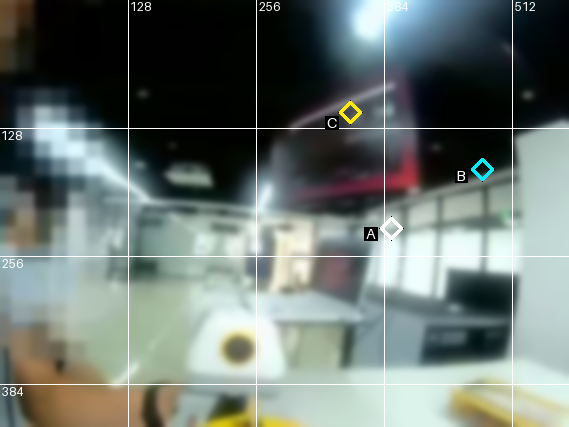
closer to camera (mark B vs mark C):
mark C
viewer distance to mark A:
5.34 meters
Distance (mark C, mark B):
3.60 meters
